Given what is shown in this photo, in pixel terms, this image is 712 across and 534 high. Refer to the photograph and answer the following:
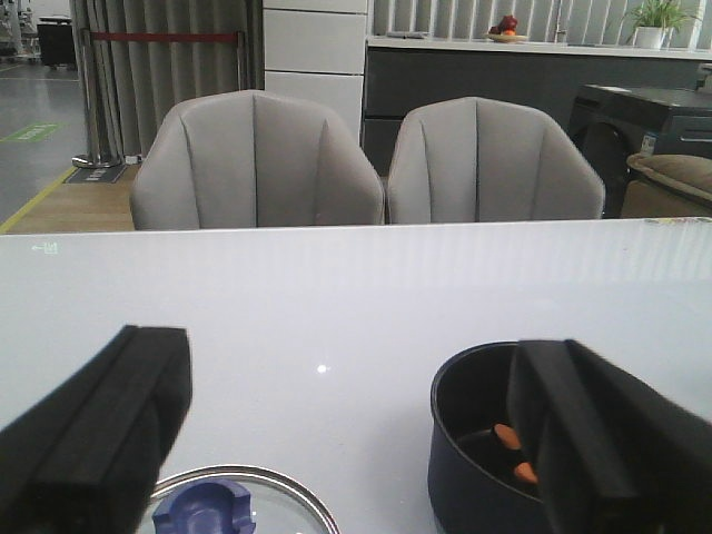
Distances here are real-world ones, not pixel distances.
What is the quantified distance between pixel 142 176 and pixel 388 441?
29.27 inches

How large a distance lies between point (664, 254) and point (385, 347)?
543 millimetres

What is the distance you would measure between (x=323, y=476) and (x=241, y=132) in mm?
847

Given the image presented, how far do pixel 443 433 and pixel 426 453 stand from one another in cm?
11.7

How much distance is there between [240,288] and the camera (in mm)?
695

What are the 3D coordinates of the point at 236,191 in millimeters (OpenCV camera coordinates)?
(-249, -104, 1131)

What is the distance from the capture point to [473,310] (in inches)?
26.40

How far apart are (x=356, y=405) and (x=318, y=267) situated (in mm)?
292

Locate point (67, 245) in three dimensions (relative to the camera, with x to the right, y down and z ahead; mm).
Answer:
(-413, 4, 784)

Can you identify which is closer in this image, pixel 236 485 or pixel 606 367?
pixel 606 367

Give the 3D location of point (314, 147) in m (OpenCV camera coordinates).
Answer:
(-0.088, -0.198, 1.135)

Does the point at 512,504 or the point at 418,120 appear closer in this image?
the point at 512,504

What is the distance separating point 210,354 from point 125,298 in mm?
166

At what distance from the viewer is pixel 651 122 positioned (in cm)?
191.8

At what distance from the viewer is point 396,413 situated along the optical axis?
1.599 ft

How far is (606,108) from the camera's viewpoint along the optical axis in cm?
216.9

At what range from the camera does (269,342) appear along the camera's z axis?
1.928ft

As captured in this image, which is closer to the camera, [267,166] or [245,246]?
[245,246]

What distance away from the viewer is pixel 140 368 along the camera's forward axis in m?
0.088

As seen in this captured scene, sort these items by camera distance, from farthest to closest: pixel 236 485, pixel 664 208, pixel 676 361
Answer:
pixel 664 208, pixel 676 361, pixel 236 485

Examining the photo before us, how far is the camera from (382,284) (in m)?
0.724

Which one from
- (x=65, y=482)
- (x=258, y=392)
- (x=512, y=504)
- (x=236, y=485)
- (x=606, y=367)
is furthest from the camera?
(x=258, y=392)

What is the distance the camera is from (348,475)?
1.380 feet
